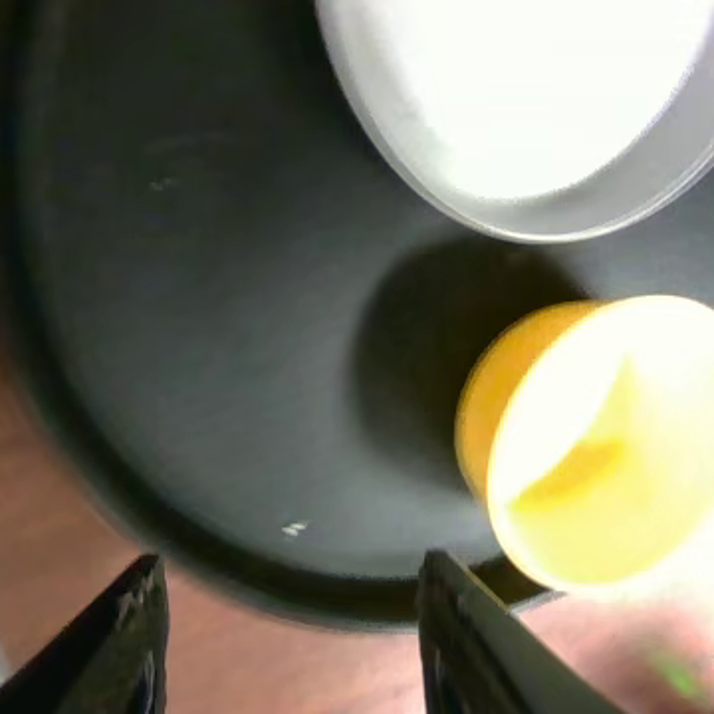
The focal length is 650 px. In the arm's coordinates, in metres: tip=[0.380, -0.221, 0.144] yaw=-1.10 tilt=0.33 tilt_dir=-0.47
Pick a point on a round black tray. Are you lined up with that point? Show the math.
Round black tray: at (254, 308)
Spot straight below the gripper: (185, 346)
Error right in the image ≈ 0.026 m
Error up in the image ≈ 0.013 m
Image right, in the arm's axes = (cos(yaw), sin(yaw)) = (cos(-1.10), sin(-1.10)) = (0.454, -0.891)
Image up, in the arm's axes = (-sin(yaw), cos(yaw)) = (0.891, 0.454)
Move = error right · image right + error up · image up = 0.026 · (0.454, -0.891) + 0.013 · (0.891, 0.454) = (0.023, -0.017) m
Target = tip + move = (0.380, -0.221) + (0.023, -0.017) = (0.403, -0.238) m
Distance to move = √(0.023² + (-0.017)²) = 0.029 m
Lined up (within 0.02 m)? 0.029 ≥ 0.02, so no
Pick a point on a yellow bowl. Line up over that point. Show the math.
Yellow bowl: at (607, 417)
Spot straight below the gripper: (185, 346)
Error right in the image ≈ 0.190 m
Error up in the image ≈ -0.044 m
Image right, in the arm's axes = (cos(yaw), sin(yaw)) = (cos(-1.10), sin(-1.10)) = (0.454, -0.891)
Image up, in the arm's axes = (-sin(yaw), cos(yaw)) = (0.891, 0.454)
Move = error right · image right + error up · image up = 0.190 · (0.454, -0.891) + (-0.044) · (0.891, 0.454) = (0.047, -0.189) m
Target = tip + move = (0.380, -0.221) + (0.047, -0.189) = (0.427, -0.410) m
Distance to move = √(0.047² + (-0.189)²) = 0.195 m
Lined up already (within 0.02 m)? 0.195 ≥ 0.02, so no
